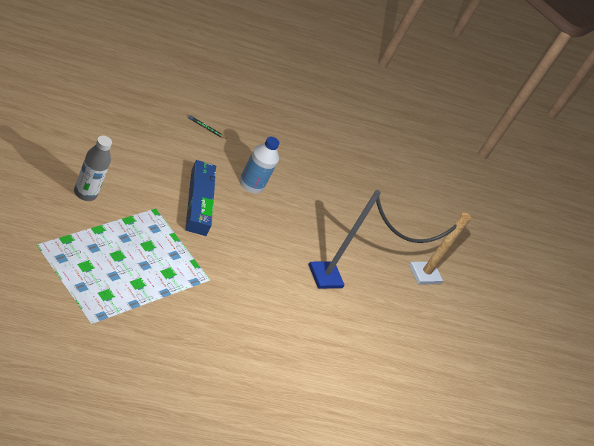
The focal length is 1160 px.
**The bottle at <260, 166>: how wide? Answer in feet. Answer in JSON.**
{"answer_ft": 0.2}

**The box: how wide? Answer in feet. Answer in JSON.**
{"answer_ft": 0.2}

